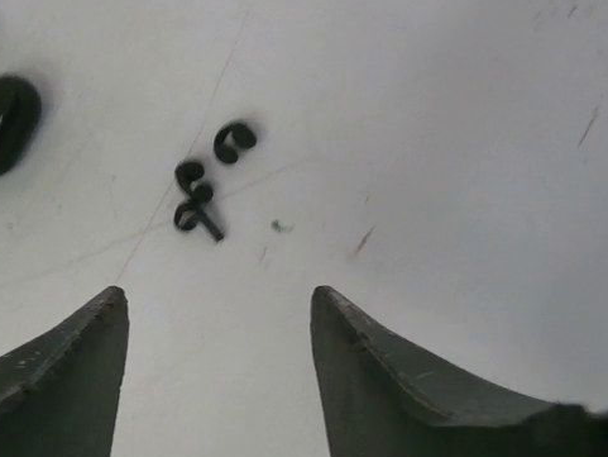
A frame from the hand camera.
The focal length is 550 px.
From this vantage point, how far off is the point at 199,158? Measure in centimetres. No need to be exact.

32 cm.

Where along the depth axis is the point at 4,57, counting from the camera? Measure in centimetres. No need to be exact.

32 cm.

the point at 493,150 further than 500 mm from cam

No.

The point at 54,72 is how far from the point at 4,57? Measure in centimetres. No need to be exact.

4 cm.

